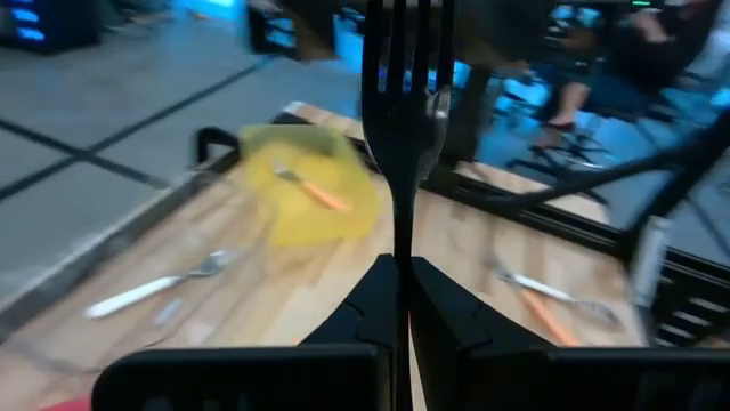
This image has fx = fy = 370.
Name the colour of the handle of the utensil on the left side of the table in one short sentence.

The handle is white.

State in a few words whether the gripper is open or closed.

Closed on a fork.

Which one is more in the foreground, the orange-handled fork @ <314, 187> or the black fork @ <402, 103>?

black fork

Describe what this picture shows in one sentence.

A black gripper holds a dark fork upright above a wooden tabletop where other utensils and a yellow item lie, with a blurry room in the background.

